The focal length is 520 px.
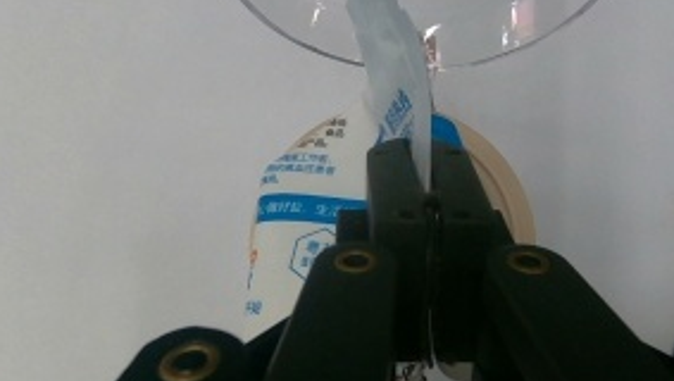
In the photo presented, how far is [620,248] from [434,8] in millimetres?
143

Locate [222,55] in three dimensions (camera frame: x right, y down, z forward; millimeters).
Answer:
(-53, -64, 251)

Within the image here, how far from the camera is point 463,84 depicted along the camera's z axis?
242 millimetres

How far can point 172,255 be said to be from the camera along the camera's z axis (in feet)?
0.78

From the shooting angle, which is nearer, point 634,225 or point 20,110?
point 634,225

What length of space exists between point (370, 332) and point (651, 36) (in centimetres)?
25.0

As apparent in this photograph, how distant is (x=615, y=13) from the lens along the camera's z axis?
24.3 centimetres

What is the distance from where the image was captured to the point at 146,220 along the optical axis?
0.791 feet

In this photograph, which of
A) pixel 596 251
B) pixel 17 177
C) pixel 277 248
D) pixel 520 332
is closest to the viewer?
pixel 520 332

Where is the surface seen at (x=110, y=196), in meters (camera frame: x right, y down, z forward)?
(-0.102, 0.003, 0.244)

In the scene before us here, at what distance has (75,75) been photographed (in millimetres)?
254

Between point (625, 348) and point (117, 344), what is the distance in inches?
8.79

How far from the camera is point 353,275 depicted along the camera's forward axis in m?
0.08

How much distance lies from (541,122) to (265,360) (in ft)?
0.68

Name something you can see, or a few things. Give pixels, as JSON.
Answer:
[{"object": "clear plastic bowl", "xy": [265, 5]}]

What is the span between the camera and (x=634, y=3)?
0.24m

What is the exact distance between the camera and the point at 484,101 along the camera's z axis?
0.24m

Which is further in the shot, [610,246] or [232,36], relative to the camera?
[232,36]
